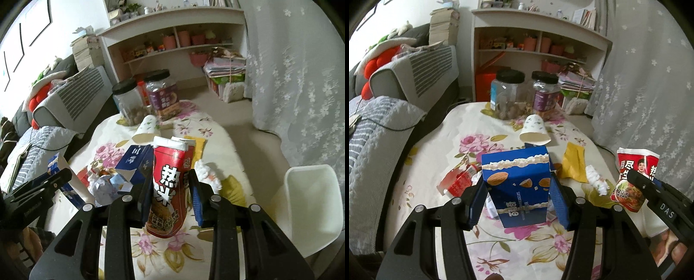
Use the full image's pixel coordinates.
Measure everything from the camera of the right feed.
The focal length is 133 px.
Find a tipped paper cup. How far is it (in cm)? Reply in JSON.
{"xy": [534, 131], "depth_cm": 34.4}
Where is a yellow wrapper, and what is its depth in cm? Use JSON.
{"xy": [574, 166], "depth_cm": 32.1}
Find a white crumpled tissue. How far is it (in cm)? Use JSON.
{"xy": [597, 183], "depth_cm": 27.5}
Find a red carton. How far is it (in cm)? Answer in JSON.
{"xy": [457, 185], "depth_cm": 22.9}
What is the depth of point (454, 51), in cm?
76.0
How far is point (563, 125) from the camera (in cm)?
46.8
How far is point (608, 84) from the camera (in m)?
0.695
